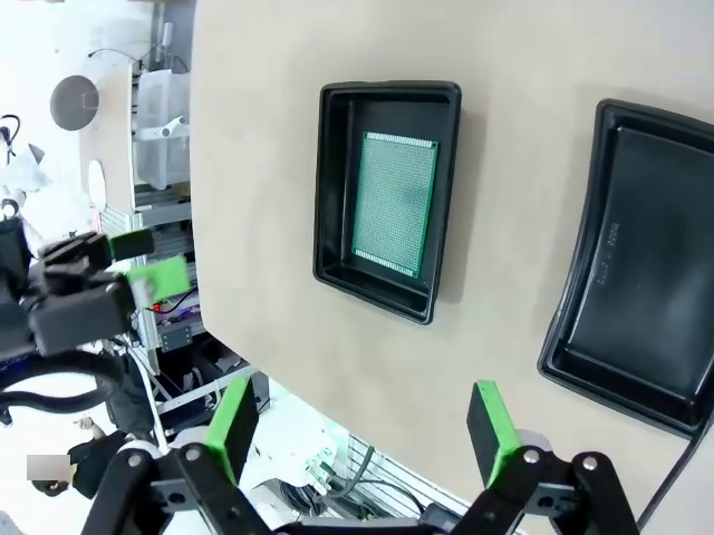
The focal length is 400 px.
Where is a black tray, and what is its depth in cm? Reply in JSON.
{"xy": [422, 110], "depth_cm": 30.6}
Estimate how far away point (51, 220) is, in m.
2.20
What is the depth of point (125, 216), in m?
1.39
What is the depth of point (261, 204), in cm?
48.6
